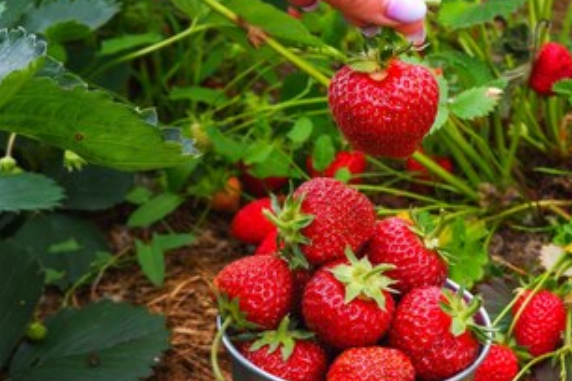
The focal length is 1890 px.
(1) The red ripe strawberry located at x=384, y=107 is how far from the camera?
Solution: 0.664m
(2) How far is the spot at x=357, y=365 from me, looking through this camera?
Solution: 0.656m
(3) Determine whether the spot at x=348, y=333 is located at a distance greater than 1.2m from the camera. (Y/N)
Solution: N
